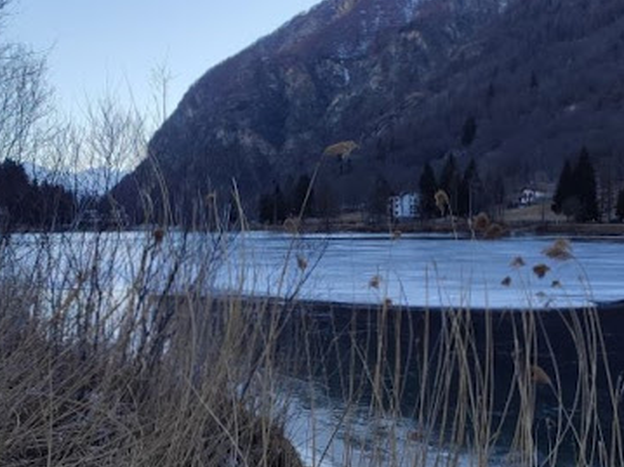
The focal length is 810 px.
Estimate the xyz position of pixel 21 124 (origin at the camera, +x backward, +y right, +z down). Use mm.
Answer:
(-9689, -3448, -1308)

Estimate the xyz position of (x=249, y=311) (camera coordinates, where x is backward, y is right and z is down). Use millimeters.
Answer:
(-4025, -305, 381)

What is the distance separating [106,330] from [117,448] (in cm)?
205

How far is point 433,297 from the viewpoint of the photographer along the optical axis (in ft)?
57.9

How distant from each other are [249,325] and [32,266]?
2.48m

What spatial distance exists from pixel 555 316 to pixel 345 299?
13.2 feet

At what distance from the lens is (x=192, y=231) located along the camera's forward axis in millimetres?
5313

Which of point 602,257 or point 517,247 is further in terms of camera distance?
point 517,247

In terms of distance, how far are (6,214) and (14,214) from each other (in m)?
0.38

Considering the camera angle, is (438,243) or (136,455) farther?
(438,243)

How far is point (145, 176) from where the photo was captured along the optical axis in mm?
6249

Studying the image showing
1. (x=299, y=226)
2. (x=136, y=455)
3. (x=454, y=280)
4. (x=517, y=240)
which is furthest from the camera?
(x=517, y=240)

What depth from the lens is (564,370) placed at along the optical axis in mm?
9893

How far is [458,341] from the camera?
111 inches

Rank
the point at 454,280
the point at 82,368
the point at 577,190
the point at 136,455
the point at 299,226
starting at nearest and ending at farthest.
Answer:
the point at 136,455, the point at 299,226, the point at 82,368, the point at 454,280, the point at 577,190

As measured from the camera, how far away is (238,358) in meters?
4.29

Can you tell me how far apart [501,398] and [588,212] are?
64.7 m

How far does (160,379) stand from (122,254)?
180 centimetres

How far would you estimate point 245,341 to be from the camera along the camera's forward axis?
14.7 feet

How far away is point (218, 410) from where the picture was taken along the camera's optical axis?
3.66 metres

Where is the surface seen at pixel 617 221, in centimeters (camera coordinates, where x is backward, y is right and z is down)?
(-6868, 2623, -105)

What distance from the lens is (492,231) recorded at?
2822 mm

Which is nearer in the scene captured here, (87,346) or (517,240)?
(87,346)
